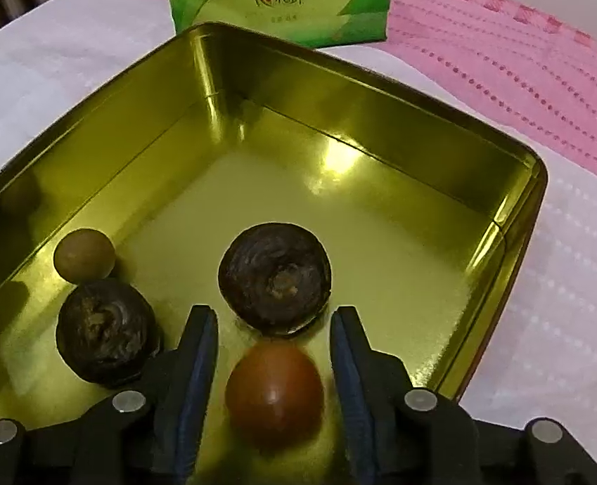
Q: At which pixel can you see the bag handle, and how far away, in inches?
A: No bag handle visible.
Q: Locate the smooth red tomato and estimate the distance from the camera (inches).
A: (273,398), 4.8 inches
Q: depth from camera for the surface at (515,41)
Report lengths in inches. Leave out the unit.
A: 9.8
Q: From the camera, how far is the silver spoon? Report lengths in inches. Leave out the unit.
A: Not in frame.
